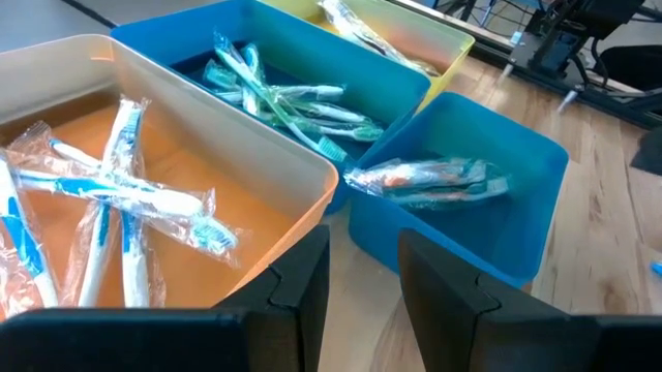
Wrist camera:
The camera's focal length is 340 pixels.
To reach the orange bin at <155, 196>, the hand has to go left.
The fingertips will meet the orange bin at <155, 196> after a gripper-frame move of 0.124 m to the left, 0.023 m down and 0.102 m forward.
